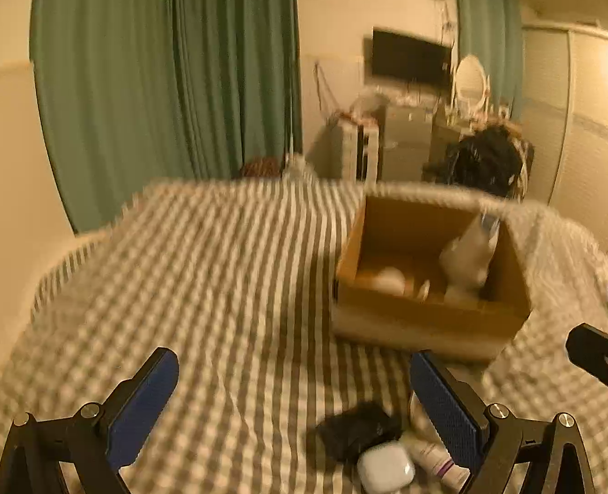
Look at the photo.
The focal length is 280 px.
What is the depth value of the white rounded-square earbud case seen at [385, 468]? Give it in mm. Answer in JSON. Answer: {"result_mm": 184}
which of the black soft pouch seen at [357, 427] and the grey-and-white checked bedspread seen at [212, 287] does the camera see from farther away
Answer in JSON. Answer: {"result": "grey-and-white checked bedspread"}
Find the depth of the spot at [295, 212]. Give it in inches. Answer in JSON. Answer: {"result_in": 18.5}
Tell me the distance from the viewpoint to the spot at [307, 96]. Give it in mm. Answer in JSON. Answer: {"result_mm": 1982}
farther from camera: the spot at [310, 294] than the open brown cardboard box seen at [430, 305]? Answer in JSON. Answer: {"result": true}
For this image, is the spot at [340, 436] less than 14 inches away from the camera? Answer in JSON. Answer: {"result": true}
